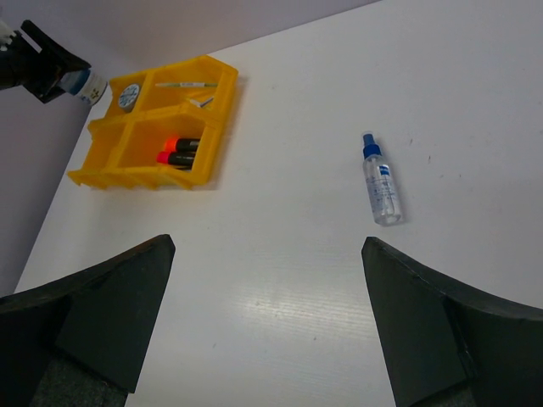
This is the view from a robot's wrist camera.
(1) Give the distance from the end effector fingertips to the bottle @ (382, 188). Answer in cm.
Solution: 29.0cm
